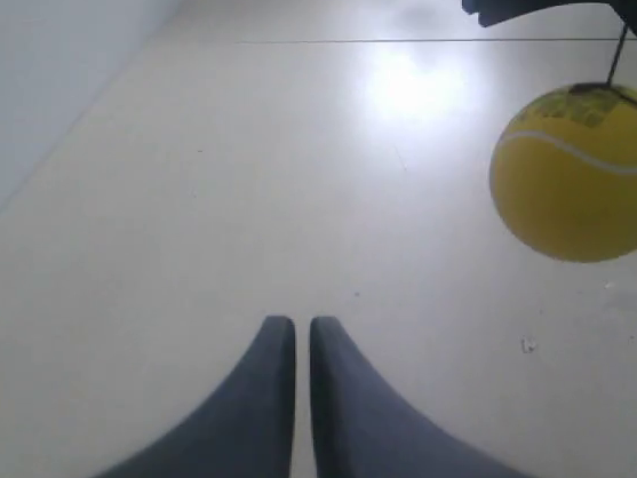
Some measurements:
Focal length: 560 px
is the camera less than 20 centimeters away from the spot at pixel 538,417
Answer yes or no. -> No.
how far away is the spot at pixel 477,61 from the camera in this shot
In centimetres, please. Roughly is fine. Just the number. -> 73
What's the additional depth of the spot at pixel 102,392 compared with the spot at pixel 198,464, in centimetres? Roughly is fine. Just the number. -> 32
For this image, determine the depth of the spot at pixel 519,294. In centimetres, please. Roughly is fine. Just the number. -> 42
